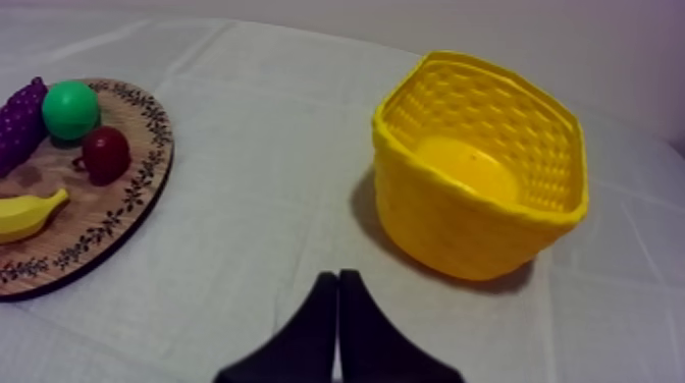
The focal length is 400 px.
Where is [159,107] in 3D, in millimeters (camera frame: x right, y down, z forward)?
(-214, -95, 393)

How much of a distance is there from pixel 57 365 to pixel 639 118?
37.68 inches

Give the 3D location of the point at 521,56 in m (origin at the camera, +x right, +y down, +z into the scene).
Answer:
(0.288, -0.236, 0.611)

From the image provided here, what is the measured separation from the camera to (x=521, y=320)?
1.021 ft

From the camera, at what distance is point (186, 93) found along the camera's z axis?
436 mm

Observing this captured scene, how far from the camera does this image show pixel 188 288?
274 mm

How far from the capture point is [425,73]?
392 millimetres

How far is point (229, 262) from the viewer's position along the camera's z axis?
29.9cm

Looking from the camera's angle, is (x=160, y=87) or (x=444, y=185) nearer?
(x=444, y=185)

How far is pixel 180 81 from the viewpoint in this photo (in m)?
0.450

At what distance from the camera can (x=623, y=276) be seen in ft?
1.215

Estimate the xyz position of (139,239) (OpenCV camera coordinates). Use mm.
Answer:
(-177, 39, 292)

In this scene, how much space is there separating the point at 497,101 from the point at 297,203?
0.251 metres

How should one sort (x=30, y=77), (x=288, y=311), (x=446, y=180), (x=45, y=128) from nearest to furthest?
(x=446, y=180), (x=288, y=311), (x=45, y=128), (x=30, y=77)

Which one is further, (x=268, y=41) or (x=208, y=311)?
(x=268, y=41)

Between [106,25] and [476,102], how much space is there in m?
0.596

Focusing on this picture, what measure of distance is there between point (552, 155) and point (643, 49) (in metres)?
0.434

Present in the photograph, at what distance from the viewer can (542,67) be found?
0.618 metres

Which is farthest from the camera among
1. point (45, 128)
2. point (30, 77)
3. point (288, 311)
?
point (30, 77)

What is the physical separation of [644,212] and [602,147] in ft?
0.473

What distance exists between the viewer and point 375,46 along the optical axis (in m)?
0.612

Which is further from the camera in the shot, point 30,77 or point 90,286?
point 30,77

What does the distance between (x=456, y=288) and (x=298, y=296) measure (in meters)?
0.133
